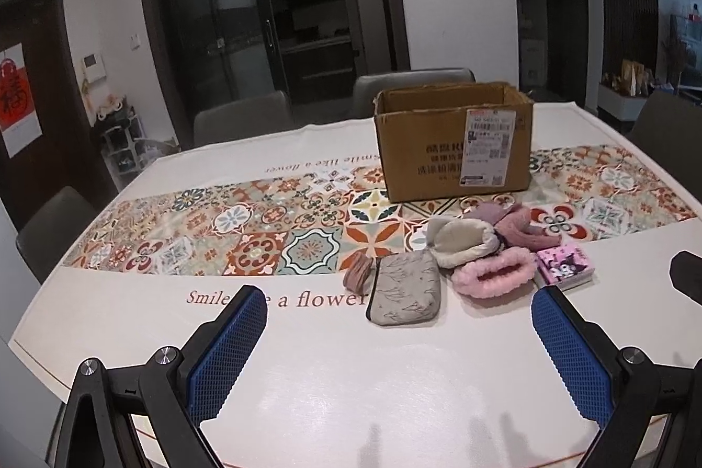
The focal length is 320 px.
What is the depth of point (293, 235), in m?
0.481
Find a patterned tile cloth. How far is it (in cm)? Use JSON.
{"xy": [302, 224], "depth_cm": 50.4}
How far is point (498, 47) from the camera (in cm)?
150.3
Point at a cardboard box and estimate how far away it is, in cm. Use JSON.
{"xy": [436, 132], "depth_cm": 44.8}
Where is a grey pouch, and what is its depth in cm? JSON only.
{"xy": [404, 283], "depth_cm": 36.0}
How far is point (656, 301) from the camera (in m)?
0.280
